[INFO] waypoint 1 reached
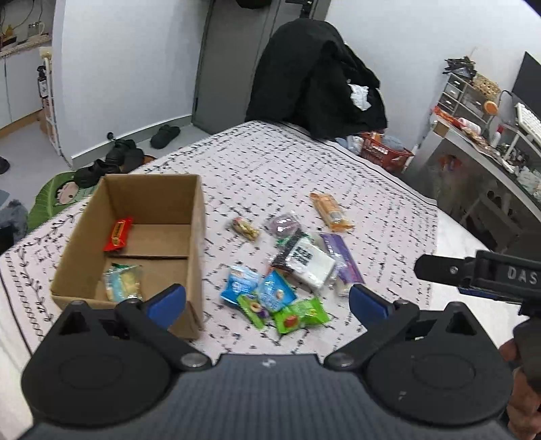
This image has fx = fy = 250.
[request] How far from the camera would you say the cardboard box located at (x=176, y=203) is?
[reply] 13.9 inches or so.
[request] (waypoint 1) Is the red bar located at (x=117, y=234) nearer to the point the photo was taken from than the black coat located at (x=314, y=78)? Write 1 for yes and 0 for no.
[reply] 1
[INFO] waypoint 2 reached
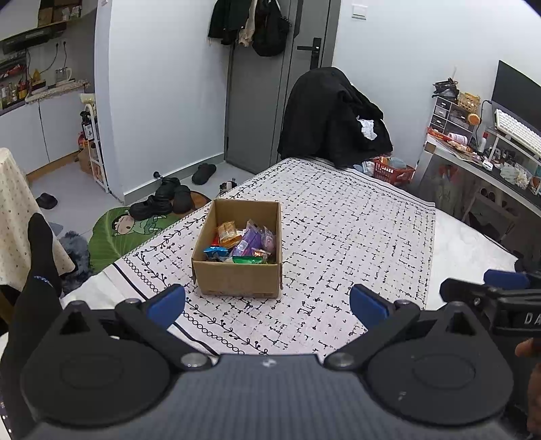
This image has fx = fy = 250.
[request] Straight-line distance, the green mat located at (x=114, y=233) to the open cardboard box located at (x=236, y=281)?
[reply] That's roughly 43.0 inches.
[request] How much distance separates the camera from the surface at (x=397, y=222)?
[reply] Approximately 27.2 inches.
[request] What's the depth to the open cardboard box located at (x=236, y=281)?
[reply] Close to 16.9 inches.
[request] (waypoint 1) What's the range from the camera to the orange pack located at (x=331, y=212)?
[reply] I'd estimate 17.8 inches.
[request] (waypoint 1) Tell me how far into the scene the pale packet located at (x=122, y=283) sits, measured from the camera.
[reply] Approximately 10.6 inches.
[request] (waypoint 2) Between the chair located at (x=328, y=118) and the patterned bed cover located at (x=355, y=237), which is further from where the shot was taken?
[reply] I'd go with the chair.
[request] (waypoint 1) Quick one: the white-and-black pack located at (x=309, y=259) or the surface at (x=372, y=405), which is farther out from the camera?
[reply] The white-and-black pack located at (x=309, y=259), by depth.
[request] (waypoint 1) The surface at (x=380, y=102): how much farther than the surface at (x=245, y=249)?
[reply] By about 15.5 inches.
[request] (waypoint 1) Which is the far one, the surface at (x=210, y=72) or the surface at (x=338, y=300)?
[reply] The surface at (x=210, y=72), it's more distant.
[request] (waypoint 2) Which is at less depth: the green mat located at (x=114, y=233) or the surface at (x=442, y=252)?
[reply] Looks like the surface at (x=442, y=252).
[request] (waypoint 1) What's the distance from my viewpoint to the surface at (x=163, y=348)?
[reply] It's about 2.5 inches away.
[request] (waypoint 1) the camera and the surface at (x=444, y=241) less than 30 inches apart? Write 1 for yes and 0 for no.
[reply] 1
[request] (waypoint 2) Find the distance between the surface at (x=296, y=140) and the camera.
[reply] About 37.8 inches.
